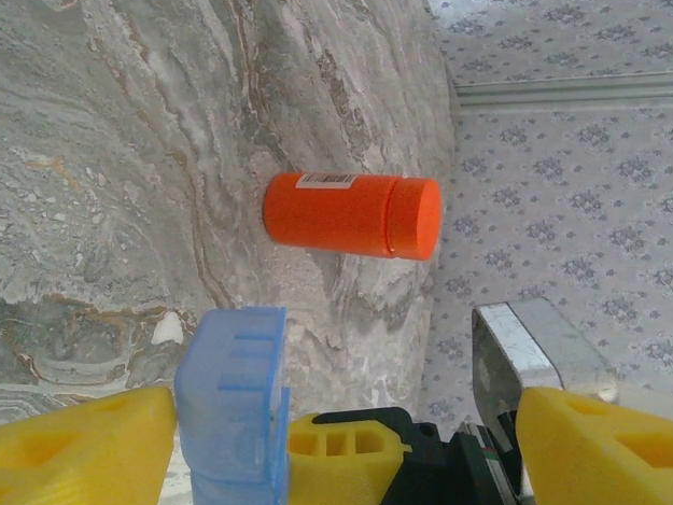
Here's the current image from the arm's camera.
(1) How far is the pill organizer near <232, 406> from me, looking through this camera (millimetres)? Reply in plain English.
Solution: The pill organizer near <232, 406> lies at roughly 89 millimetres from the camera.
(2) depth of the surface at <470, 221>
I need it in millimetres. Reply in plain English.
Solution: The surface at <470, 221> sits 790 millimetres from the camera.
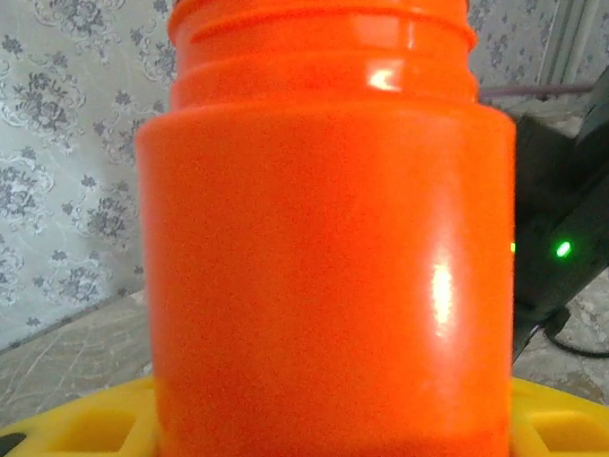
(3) How far is the bright orange bottle near <325, 259> from me, looking through this camera (millimetres)? Reply in plain English.
Solution: The bright orange bottle near <325, 259> lies at roughly 47 millimetres from the camera.
(4) depth of the surface at <390, 121>
I need it in millimetres. Reply in plain English.
Solution: The surface at <390, 121> sits 46 millimetres from the camera.
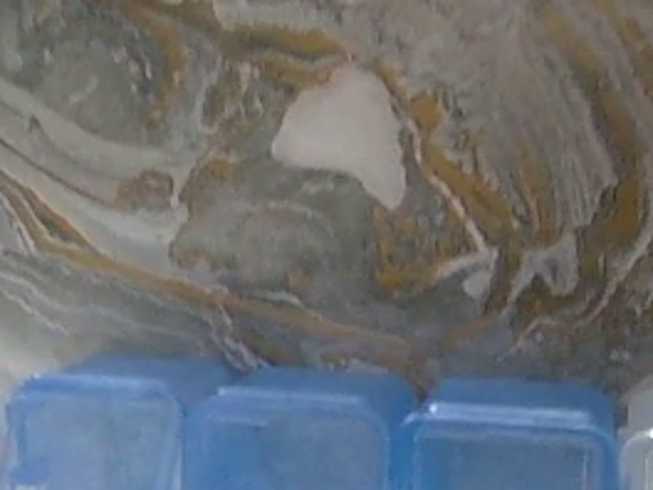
(5) How far is the surface at <159, 464> from me, looking through this camera (millimetres)? Reply in plain English.
Solution: The surface at <159, 464> lies at roughly 132 millimetres from the camera.
(6) depth of the surface at <132, 169>
I need it in millimetres. Reply in plain English.
Solution: The surface at <132, 169> sits 155 millimetres from the camera.
